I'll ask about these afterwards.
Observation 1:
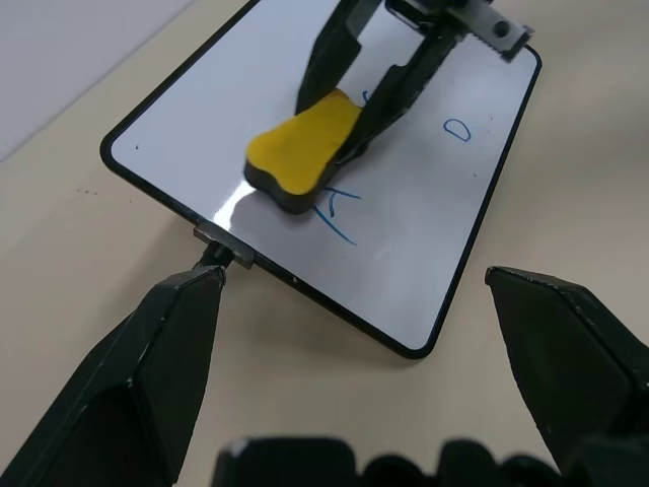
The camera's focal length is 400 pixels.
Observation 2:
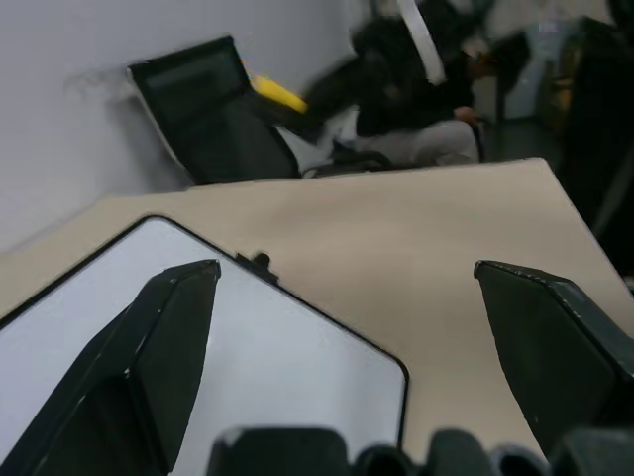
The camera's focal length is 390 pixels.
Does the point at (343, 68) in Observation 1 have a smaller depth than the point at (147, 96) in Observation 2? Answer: Yes.
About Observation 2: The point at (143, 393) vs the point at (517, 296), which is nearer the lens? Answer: point at (143, 393)
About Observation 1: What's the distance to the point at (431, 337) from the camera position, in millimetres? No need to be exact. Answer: 194
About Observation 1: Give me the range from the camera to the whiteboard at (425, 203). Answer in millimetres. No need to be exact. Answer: 220
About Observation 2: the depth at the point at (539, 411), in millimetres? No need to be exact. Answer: 76
